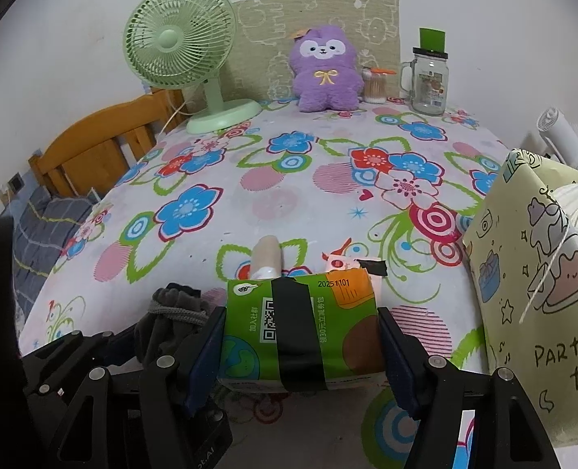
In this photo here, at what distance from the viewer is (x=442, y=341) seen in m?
0.127

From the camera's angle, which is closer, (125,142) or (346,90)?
(346,90)

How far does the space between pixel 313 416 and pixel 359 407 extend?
1.01 inches

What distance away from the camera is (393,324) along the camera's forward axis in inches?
3.62

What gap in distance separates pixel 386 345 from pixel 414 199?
0.594 ft

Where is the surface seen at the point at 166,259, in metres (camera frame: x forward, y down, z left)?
(0.214, 0.023, 0.115)

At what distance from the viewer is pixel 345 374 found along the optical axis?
8.7cm

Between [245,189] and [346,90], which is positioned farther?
[346,90]

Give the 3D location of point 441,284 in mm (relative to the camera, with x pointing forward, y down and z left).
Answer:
(156, 35, -111)

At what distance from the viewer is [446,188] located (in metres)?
0.232

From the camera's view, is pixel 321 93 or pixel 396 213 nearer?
pixel 396 213

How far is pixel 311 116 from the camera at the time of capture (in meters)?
0.433

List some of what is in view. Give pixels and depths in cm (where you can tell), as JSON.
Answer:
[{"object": "green tissue pack", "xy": [303, 330], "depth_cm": 10.0}, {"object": "yellow party bag", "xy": [548, 314]}]

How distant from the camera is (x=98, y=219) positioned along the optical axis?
296 mm

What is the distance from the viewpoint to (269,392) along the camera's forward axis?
9.8cm

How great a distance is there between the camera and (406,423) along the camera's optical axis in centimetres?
9.7

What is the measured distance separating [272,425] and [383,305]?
0.103 m

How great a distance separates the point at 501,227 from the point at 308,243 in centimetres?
14.4
